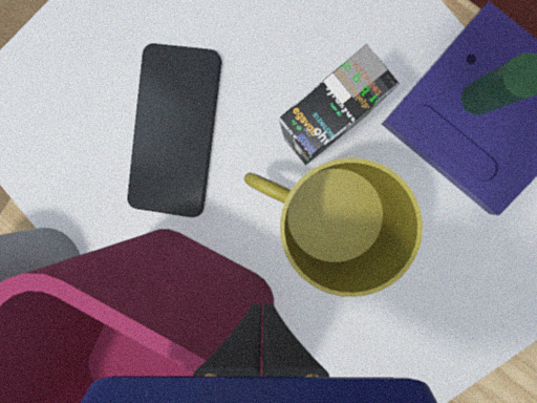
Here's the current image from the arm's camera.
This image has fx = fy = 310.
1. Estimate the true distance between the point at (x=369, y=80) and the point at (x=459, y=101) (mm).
about 119 mm
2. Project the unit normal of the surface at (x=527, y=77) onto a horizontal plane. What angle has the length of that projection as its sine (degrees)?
about 0°
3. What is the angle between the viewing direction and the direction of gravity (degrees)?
about 6°
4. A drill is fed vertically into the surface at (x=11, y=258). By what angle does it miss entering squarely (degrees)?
about 90°
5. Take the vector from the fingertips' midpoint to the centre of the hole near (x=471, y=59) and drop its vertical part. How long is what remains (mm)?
about 230 mm
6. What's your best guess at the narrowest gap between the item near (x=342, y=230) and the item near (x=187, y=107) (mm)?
about 51 mm
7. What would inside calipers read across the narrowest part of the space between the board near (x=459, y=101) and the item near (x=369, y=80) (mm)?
about 15 mm
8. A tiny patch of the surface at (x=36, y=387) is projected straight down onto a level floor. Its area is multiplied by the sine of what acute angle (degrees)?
about 0°
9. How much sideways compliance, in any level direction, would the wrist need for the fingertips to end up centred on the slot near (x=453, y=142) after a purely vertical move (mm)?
about 178 mm
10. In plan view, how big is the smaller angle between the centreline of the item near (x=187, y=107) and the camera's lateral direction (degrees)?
about 82°
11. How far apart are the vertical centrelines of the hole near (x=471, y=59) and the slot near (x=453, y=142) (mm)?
about 68 mm
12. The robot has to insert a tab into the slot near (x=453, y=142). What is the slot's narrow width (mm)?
about 21 mm
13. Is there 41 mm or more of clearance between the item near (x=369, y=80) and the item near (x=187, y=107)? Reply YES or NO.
YES
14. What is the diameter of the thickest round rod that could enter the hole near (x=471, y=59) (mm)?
about 8 mm
